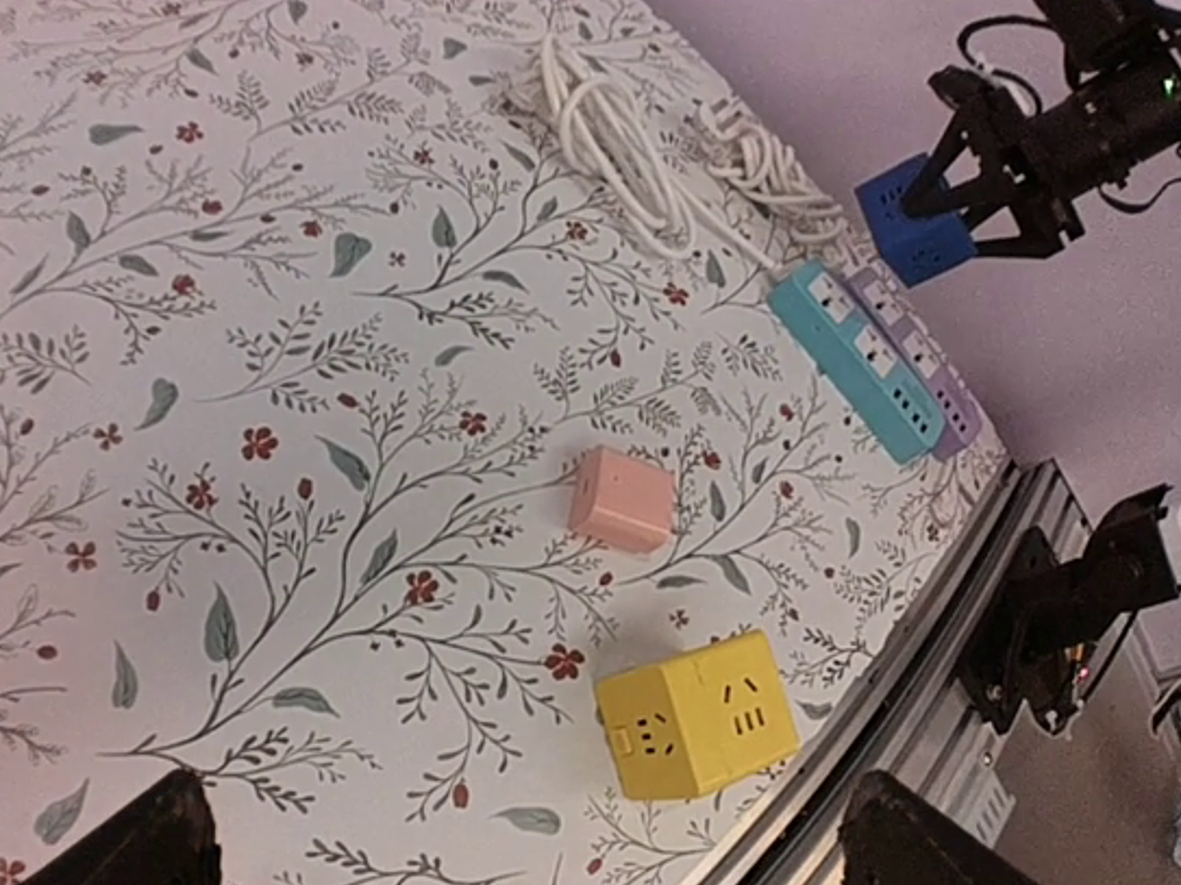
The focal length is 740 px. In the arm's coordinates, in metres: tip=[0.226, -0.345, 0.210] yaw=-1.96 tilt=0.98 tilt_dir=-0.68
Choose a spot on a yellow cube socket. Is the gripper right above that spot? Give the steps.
Yellow cube socket: at (701, 714)
Where the gripper would land: (319, 807)
Offset right in the picture ≈ 0.139 m
Offset up in the picture ≈ 0.039 m
Picture right, in the arm's axes = (cos(yaw), sin(yaw)) = (cos(-1.96), sin(-1.96)) = (-0.379, -0.925)
Picture up, in the arm's axes = (-sin(yaw), cos(yaw)) = (0.925, -0.379)
Move = offset right × picture right + offset up × picture up = 0.139 × (-0.379, -0.925) + 0.039 × (0.925, -0.379) = (-0.017, -0.143) m
New position = tip + move = (0.226, -0.345) + (-0.017, -0.143) = (0.209, -0.488) m
Distance to move = √((-0.017)² + (-0.143)²) = 0.144 m
Lined up (within 0.02 m)? 0.144 ≥ 0.02, so no
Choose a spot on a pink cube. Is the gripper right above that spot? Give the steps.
Pink cube: at (620, 496)
Where the gripper would land: (319, 807)
Offset right in the picture ≈ 0.123 m
Offset up in the picture ≈ 0.145 m
Picture right, in the arm's axes = (cos(yaw), sin(yaw)) = (cos(-1.96), sin(-1.96)) = (-0.379, -0.925)
Picture up, in the arm's axes = (-sin(yaw), cos(yaw)) = (0.925, -0.379)
Move = offset right × picture right + offset up × picture up = 0.123 × (-0.379, -0.925) + 0.145 × (0.925, -0.379) = (0.088, -0.169) m
New position = tip + move = (0.226, -0.345) + (0.088, -0.169) = (0.314, -0.514) m
Distance to move = √(0.088² + (-0.169)²) = 0.191 m
Lined up (within 0.02 m)? 0.191 ≥ 0.02, so no
